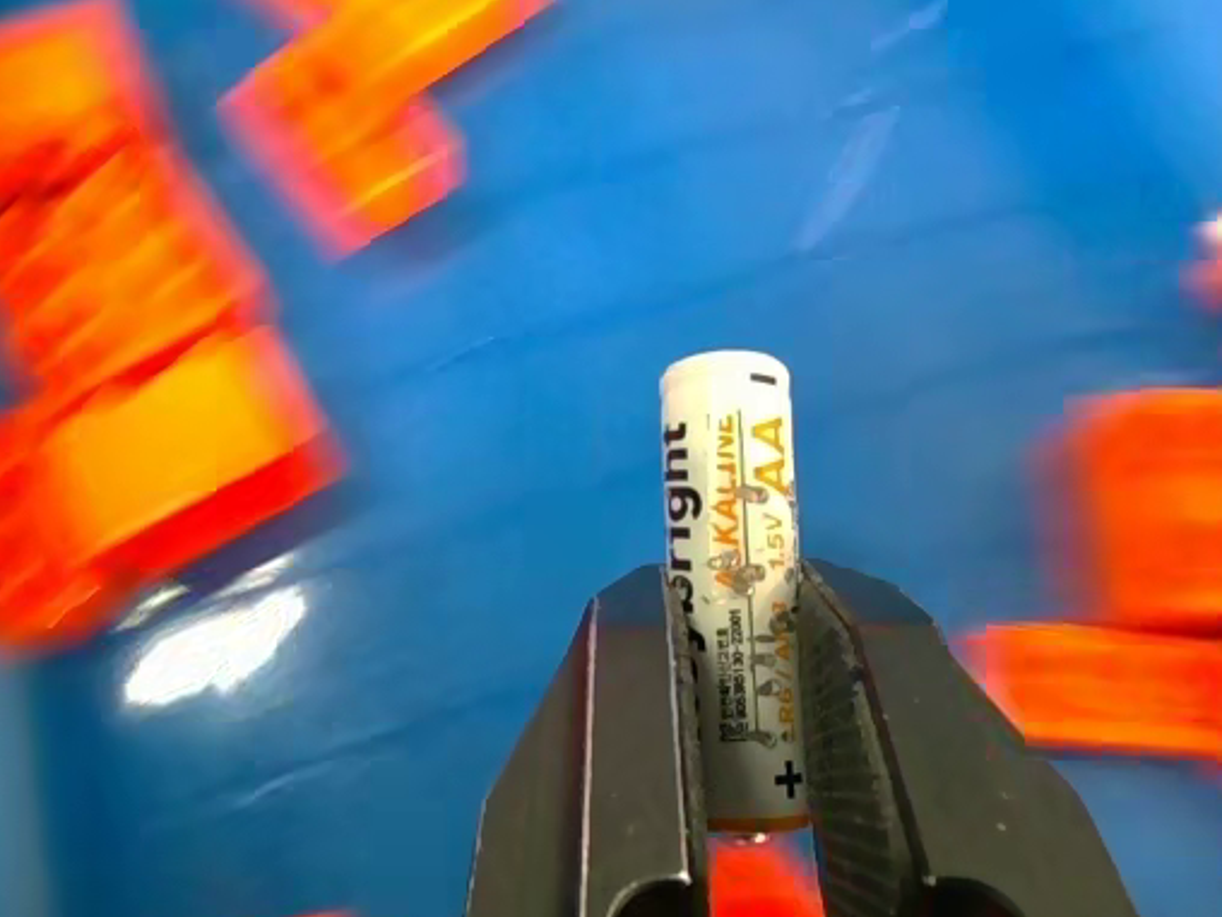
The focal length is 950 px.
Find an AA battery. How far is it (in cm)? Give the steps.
Location: (727, 557)
Endpoints: (724, 352), (746, 831)
Apparent size = sqrt((746 - 724)^2 + (831 - 352)^2) = 480 px
Real size ≈ 4.7 cm
Distance = focal length * real size / apparent size = 950 * 4.7 / 480 = 9.3 cm
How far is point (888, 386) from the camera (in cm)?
15.5
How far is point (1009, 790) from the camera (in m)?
0.06
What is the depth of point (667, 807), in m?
0.06
